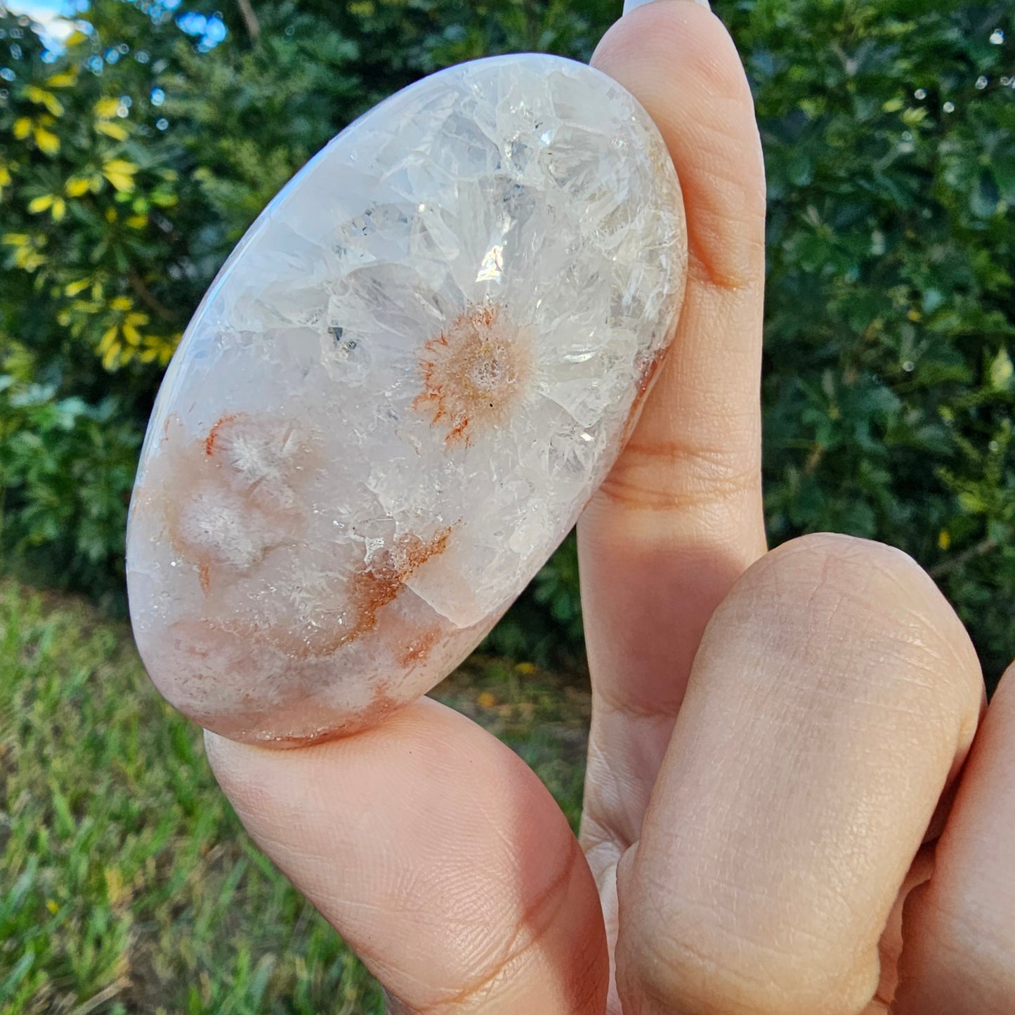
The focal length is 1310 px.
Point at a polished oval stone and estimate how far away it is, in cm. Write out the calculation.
Location: (401, 395)
Edges: (198, 720), (604, 75)
Apparent span = √((604 - 198)² + (720 - 75)²) = 762 px
Actual span ≈ 6.8 cm
Distance = focal length × actual span / apparent span = 1310 × 6.8 / 762 = 11.7 cm
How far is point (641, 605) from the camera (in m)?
0.140
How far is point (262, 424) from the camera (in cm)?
11.4
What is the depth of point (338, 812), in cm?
12.3
